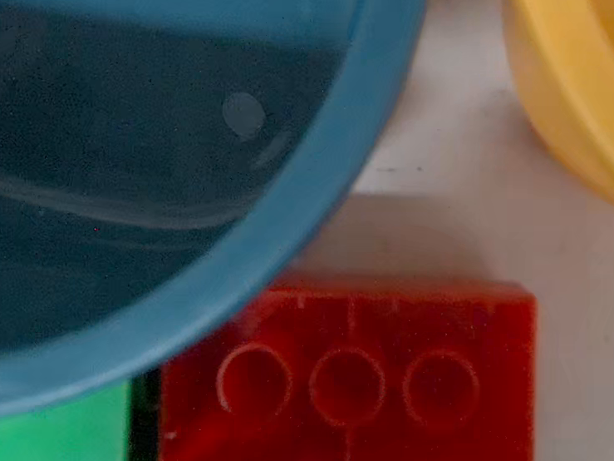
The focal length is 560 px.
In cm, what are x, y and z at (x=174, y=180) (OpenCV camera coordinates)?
(-2.6, -1.0, 12.1)

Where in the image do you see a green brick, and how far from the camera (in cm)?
[8, 453], 9.9 cm

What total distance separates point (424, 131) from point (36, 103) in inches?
3.21

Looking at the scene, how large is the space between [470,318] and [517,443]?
0.068 feet

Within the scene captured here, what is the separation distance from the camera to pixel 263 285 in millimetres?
55

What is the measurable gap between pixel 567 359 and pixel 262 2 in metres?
0.094

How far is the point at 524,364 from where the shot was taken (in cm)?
9.1

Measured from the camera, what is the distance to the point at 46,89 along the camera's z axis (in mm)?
126

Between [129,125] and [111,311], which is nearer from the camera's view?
[111,311]

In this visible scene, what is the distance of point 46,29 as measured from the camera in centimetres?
12.5

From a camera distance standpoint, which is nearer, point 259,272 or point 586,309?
point 259,272

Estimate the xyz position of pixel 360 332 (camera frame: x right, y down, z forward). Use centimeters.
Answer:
(1.0, 1.6, 9.5)

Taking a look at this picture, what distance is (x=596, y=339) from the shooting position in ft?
0.359

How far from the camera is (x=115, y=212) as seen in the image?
0.122m

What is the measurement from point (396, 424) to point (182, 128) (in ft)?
0.227

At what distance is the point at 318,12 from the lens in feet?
0.371

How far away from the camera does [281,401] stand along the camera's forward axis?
98mm

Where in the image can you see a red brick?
(349, 389)
